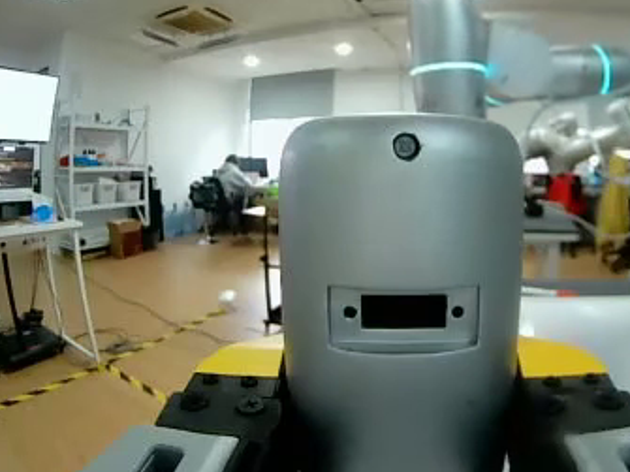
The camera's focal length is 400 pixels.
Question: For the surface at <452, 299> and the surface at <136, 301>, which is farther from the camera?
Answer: The surface at <136, 301> is farther.

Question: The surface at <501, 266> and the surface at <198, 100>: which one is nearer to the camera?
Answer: The nearer one is the surface at <501, 266>.

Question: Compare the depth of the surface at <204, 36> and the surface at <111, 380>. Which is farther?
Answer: The surface at <204, 36>.

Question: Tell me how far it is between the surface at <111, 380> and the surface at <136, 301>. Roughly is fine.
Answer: Estimated: 1.2 m.

